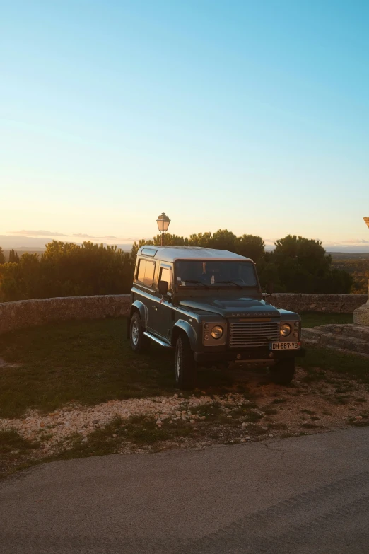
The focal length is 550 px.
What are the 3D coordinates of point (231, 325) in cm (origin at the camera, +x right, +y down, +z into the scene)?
(70, 72, 815)

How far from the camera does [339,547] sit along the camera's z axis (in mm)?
3717

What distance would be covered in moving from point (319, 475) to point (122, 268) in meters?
20.0

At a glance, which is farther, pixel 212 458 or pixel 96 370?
pixel 96 370

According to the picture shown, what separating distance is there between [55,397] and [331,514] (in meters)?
4.69

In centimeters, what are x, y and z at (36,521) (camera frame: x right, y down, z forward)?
(-110, 182, 408)

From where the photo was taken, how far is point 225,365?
823cm

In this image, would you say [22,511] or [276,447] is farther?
[276,447]

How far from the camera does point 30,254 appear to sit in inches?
982

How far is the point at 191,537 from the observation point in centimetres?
384

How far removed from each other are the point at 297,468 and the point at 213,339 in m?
3.11

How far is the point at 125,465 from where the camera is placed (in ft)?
17.3

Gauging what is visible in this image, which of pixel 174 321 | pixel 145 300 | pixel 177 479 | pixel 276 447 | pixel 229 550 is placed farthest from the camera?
pixel 145 300

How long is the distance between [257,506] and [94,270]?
68.8 ft

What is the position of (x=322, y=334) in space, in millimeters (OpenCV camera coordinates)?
(3226, 1337, 12781)

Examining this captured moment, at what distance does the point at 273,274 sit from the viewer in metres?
26.0

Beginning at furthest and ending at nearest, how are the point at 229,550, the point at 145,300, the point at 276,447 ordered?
1. the point at 145,300
2. the point at 276,447
3. the point at 229,550

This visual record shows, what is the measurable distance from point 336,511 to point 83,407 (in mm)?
4048

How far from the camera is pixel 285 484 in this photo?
15.7 feet

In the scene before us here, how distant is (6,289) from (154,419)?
740 inches

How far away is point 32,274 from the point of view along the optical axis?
945 inches

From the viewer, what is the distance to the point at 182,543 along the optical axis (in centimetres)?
375
